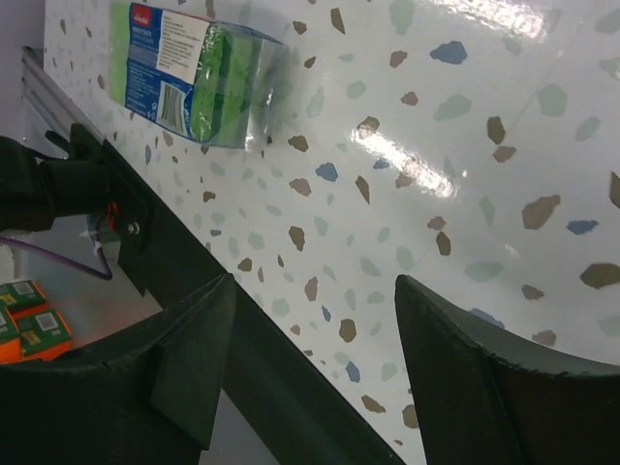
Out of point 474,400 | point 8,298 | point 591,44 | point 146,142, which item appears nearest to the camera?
point 474,400

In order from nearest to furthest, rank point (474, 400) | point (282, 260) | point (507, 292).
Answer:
point (474, 400)
point (507, 292)
point (282, 260)

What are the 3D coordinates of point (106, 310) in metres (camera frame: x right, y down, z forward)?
(-0.299, 0.102, 0.534)

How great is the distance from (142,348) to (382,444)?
0.24 metres

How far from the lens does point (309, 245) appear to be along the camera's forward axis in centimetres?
28.3

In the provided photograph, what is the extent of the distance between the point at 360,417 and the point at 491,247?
0.16 meters

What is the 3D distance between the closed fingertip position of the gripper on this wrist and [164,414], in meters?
0.08

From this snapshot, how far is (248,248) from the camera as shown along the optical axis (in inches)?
12.84

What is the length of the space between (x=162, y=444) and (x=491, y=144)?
19.0cm

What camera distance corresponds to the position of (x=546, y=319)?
0.630ft

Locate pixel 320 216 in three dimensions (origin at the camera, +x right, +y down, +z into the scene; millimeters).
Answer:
(2, -16, 271)

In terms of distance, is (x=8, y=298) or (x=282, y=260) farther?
(x=8, y=298)

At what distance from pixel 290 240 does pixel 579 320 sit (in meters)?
0.19

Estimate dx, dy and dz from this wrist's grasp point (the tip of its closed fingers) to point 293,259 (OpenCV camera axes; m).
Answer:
(-0.018, -0.002, 0.146)

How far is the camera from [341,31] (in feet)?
0.77

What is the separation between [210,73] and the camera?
0.23 meters

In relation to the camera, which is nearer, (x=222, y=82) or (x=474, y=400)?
(x=474, y=400)

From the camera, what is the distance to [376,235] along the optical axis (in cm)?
24.6

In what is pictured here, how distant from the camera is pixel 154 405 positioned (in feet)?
0.25

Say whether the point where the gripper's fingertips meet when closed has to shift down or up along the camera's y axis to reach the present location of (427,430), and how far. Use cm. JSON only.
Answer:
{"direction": "down", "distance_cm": 3.6}

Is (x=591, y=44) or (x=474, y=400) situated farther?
(x=591, y=44)

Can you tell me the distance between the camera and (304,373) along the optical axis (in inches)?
12.06

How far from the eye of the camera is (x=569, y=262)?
0.18m

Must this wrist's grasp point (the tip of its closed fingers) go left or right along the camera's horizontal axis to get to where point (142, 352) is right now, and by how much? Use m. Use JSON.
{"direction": "left", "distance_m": 0.034}

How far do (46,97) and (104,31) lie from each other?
0.19m

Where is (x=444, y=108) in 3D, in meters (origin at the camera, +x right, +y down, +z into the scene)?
(0.068, -0.071, 0.205)

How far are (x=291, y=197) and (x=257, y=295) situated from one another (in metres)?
0.10
